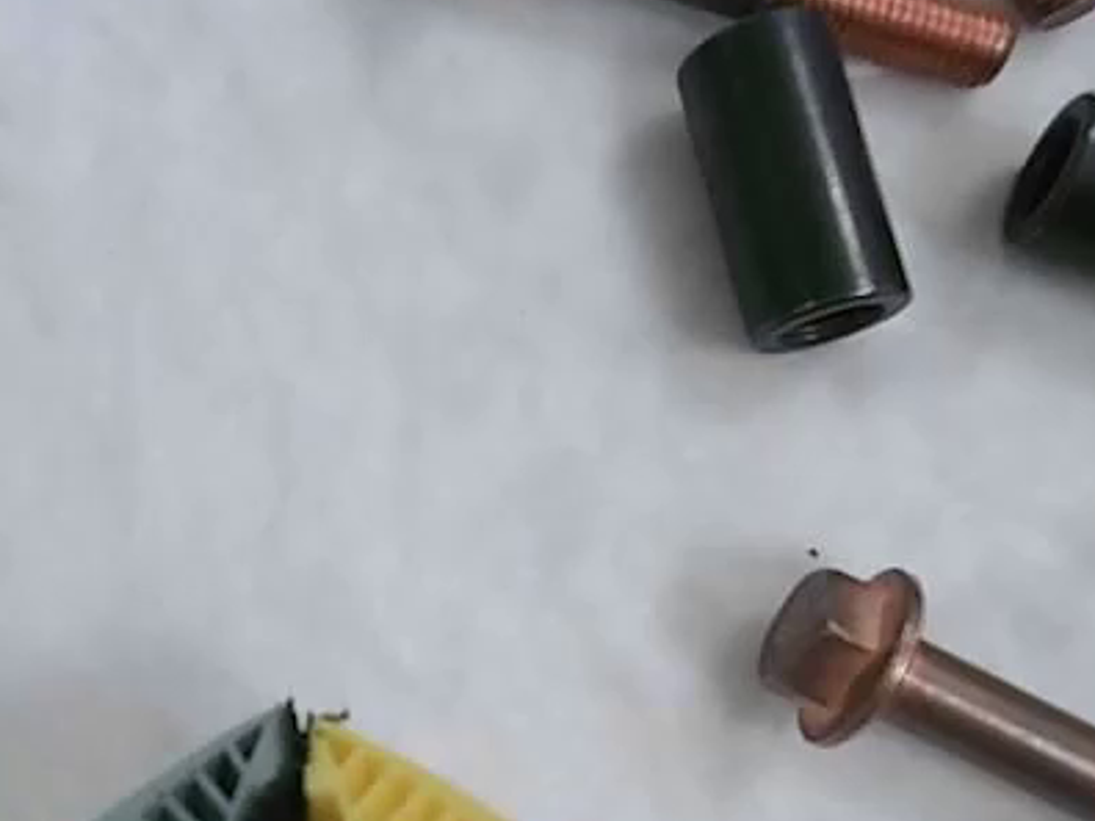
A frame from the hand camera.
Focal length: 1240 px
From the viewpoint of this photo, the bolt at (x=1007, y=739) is 12cm away.
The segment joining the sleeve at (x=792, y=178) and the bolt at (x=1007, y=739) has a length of 6cm.
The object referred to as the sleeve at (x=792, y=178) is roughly 4cm long.
